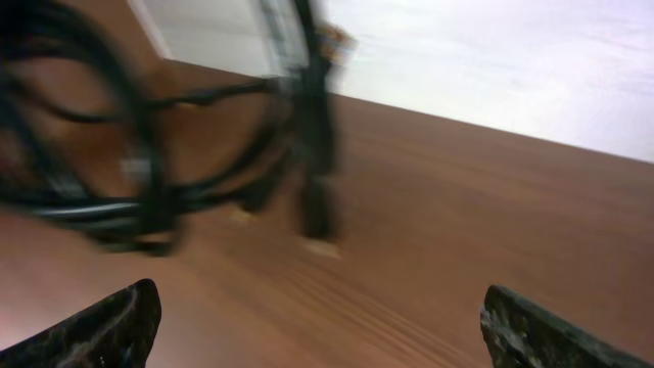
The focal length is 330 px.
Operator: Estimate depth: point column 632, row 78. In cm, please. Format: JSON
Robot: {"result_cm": 43.9}
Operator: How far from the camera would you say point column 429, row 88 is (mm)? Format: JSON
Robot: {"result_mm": 615}
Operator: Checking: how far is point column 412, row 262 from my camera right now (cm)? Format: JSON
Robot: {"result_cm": 46.4}
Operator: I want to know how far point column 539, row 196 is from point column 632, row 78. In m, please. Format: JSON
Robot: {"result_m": 0.192}
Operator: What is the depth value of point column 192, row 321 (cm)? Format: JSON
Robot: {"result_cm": 46.2}
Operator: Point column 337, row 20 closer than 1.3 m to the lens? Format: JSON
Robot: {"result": true}
